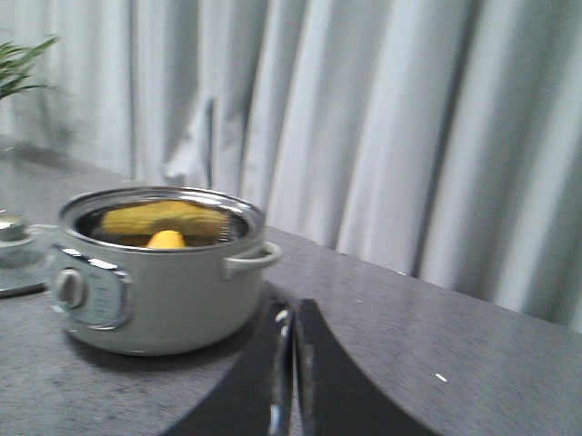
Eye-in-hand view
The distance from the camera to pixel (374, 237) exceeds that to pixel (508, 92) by 14.4 cm.
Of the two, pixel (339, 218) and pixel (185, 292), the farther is pixel (339, 218).
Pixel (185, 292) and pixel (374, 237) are 43.7 cm apart.
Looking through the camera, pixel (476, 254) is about 75.2 cm away.
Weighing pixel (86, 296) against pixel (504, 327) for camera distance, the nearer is pixel (86, 296).
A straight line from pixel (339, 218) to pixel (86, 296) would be 53.3 cm long.
